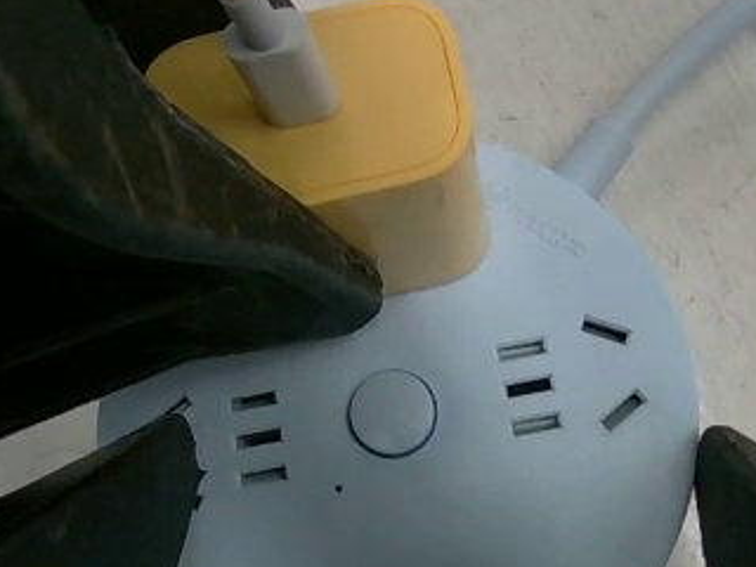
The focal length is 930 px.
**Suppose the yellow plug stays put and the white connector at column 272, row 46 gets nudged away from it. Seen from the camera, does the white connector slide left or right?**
left

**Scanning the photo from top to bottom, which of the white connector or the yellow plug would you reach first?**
the white connector

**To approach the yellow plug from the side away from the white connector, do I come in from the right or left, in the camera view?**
right

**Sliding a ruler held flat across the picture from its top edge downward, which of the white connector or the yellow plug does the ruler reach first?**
the white connector

